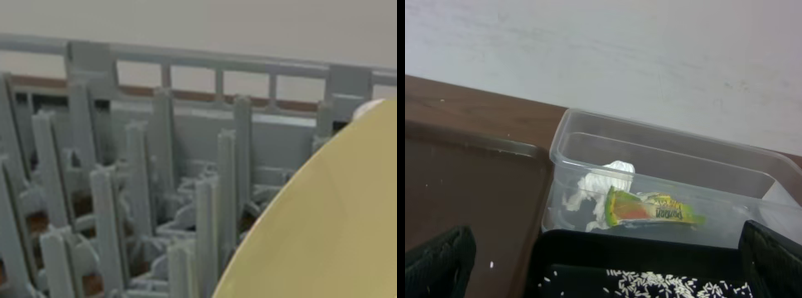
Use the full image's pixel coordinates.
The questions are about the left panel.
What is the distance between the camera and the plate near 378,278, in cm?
17.0 cm
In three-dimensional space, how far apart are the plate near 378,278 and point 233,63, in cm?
28.6 cm
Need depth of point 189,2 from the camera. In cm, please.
60.2 cm
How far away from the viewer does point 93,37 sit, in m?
0.642 m
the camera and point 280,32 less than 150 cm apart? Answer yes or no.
yes
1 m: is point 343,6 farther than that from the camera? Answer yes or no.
no
